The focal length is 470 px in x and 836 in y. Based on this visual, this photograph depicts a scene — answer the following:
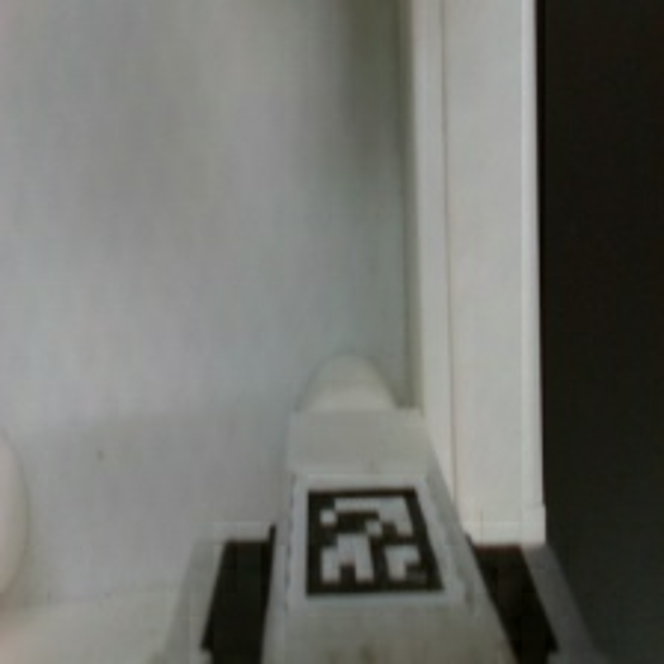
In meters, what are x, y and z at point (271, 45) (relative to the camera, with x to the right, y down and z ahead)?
(-0.018, -0.044, 0.132)

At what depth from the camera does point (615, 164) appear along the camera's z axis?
0.439 feet

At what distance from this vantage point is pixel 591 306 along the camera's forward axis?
0.137 meters

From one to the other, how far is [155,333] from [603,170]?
5.21 inches

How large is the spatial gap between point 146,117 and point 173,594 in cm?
7.9

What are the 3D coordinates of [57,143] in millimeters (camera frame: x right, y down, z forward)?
(-80, -29, 134)

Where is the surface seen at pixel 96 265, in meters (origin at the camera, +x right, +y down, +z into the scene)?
(-0.070, -0.010, 0.137)

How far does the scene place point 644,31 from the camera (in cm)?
13.1

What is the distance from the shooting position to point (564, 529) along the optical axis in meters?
0.143

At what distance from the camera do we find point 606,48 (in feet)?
0.431

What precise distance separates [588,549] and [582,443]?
0.76 inches

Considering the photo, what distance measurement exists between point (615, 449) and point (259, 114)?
11.9cm

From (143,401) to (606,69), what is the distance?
14.4 cm

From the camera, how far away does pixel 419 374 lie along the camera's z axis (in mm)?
115

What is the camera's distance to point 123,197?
0.136 metres

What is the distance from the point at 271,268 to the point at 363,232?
0.090ft

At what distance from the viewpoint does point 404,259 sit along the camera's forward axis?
0.136m

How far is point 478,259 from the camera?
0.360ft
